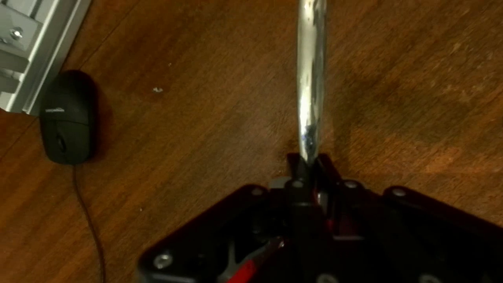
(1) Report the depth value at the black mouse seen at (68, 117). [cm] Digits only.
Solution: 30.5
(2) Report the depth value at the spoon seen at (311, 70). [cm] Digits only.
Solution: 13.8
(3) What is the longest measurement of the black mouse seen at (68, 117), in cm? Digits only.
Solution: 10.4
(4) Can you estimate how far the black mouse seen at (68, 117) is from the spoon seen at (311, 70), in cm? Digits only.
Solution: 27.8
